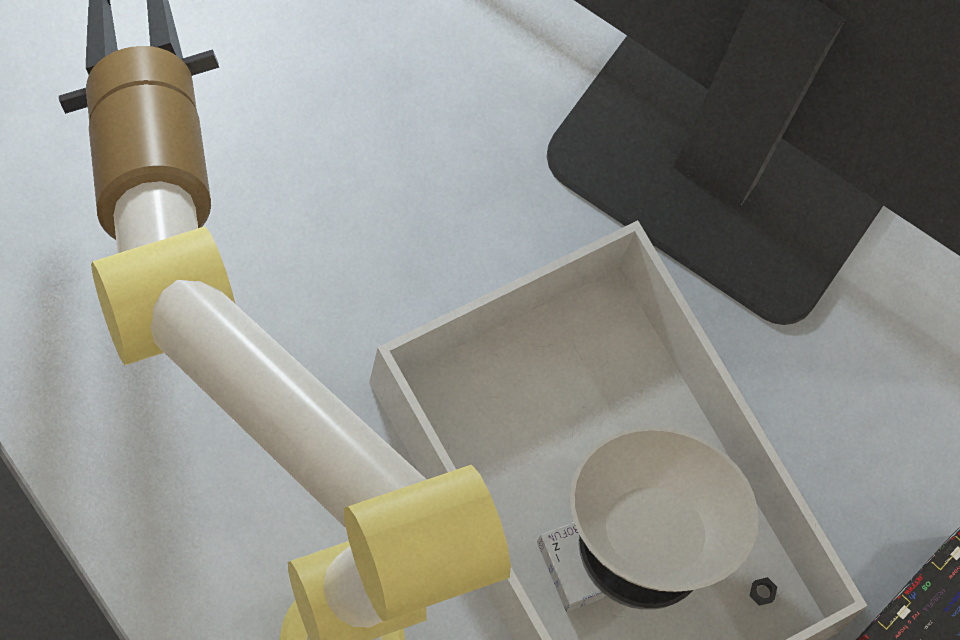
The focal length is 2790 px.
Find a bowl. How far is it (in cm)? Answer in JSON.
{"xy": [664, 509], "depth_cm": 183.8}
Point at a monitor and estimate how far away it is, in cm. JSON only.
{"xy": [767, 84], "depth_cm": 179.0}
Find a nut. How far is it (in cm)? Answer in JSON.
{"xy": [768, 585], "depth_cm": 187.7}
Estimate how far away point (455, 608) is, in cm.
185.6
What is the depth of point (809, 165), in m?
1.98
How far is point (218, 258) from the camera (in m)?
1.56
